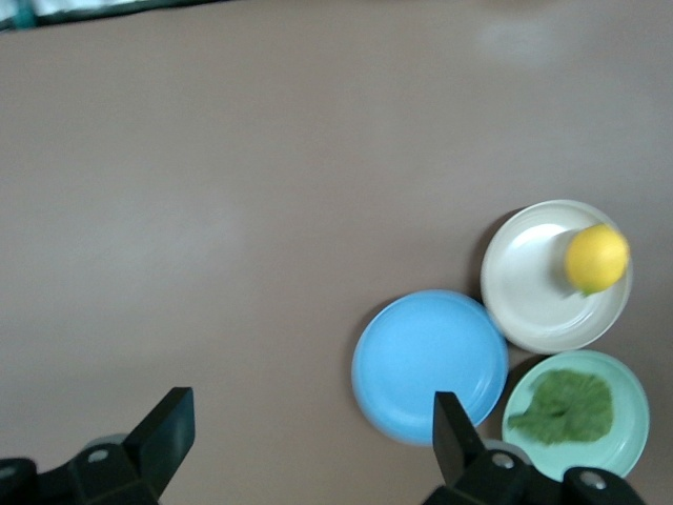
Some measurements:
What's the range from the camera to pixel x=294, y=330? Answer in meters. Somewhere near 0.538 meters.
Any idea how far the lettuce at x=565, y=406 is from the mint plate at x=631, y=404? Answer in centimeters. About 8.9 centimeters.
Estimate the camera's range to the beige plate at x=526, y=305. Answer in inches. Roughly 21.2 inches from the viewpoint.
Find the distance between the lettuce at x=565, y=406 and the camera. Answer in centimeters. The depth is 54.3 centimeters.
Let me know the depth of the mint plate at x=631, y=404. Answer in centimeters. Approximately 54.3 centimeters.
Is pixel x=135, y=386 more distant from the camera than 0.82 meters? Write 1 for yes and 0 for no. 0
